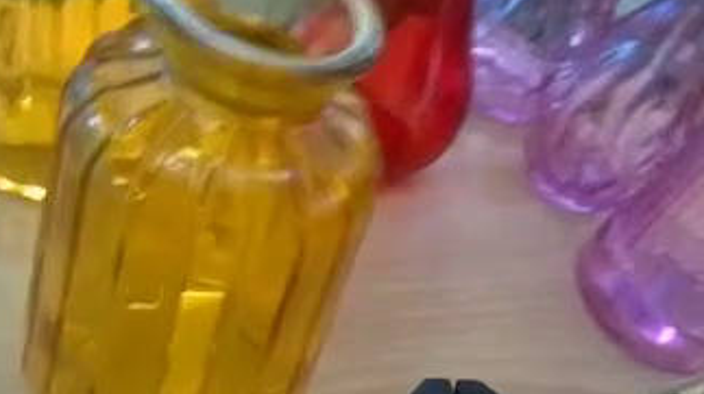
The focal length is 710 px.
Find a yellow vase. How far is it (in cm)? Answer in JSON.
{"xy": [208, 205], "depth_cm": 11.2}
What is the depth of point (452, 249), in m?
0.24
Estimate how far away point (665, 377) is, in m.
0.24
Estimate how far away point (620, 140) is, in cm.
24.6
